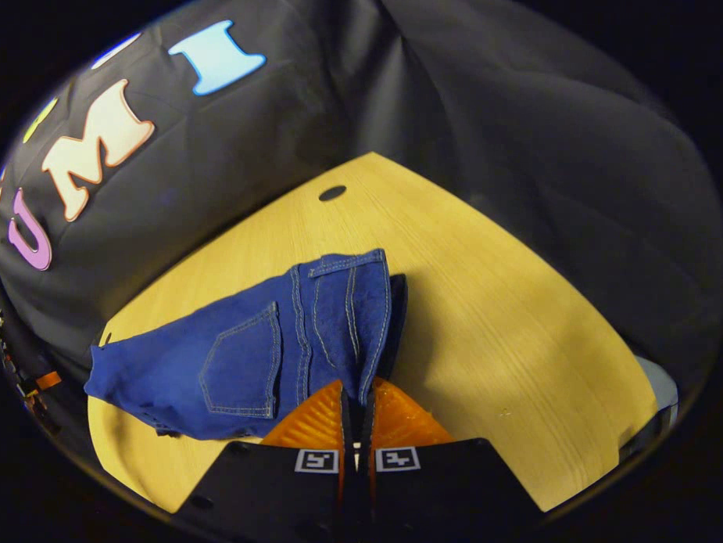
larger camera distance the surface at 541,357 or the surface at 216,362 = the surface at 216,362
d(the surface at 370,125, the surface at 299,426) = 667 mm
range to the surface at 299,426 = 84 mm
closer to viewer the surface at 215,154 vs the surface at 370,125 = the surface at 215,154
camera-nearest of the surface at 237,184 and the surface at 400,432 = the surface at 400,432
